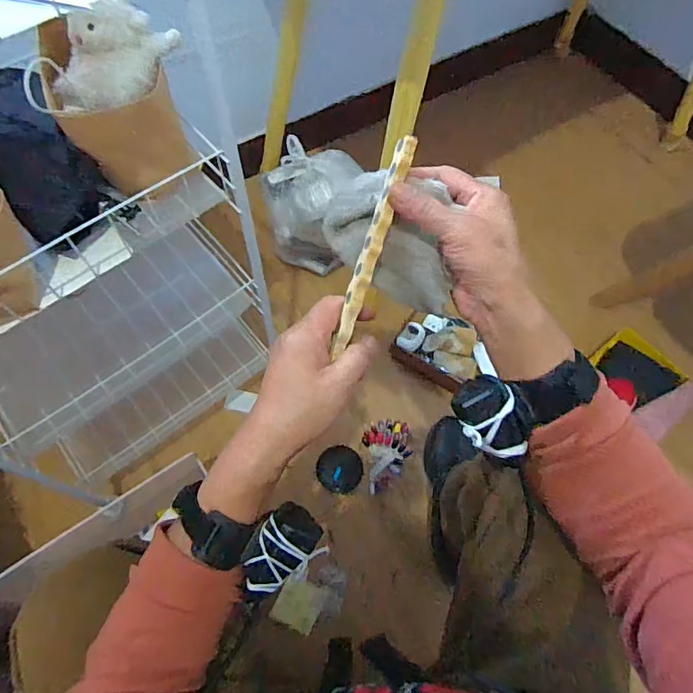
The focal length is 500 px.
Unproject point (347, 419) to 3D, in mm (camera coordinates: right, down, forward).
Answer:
(2, 136, 925)

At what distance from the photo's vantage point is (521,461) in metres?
0.365

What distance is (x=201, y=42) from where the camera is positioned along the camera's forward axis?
0.913 m

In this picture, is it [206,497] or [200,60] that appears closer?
[206,497]

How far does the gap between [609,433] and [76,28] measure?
513 millimetres

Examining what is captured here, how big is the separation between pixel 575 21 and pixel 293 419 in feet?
4.900

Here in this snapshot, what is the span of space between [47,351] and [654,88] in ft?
4.983

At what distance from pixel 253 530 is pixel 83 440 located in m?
0.611

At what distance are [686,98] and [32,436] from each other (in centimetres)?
147.4

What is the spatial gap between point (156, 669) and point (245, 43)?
3.303 ft

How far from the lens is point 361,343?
0.364 meters

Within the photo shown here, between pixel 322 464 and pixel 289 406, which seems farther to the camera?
pixel 322 464

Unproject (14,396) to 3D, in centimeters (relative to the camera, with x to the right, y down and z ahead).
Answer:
(-44.3, 6.6, 66.0)

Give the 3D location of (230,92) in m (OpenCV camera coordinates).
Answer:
(-0.234, -0.512, 1.000)

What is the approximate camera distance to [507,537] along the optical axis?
45.8 centimetres

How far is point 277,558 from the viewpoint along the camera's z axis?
36.3 cm

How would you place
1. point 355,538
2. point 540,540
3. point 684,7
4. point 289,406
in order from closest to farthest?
point 289,406 → point 540,540 → point 355,538 → point 684,7

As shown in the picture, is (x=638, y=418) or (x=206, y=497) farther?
(x=638, y=418)

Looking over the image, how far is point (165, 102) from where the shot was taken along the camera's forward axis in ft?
1.451

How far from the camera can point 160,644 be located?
0.344 meters

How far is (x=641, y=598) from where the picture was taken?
327 millimetres

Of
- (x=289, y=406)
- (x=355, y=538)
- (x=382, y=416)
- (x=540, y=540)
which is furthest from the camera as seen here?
(x=382, y=416)

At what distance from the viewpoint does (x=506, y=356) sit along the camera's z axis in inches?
14.11
